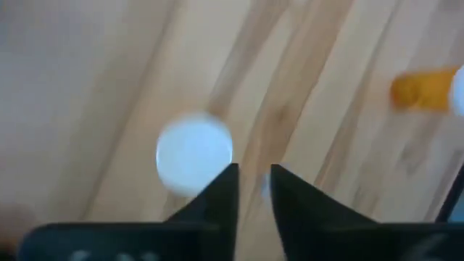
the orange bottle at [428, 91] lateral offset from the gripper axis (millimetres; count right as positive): +191
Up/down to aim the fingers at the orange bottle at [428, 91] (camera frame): up
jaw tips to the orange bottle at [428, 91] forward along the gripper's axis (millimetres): 146
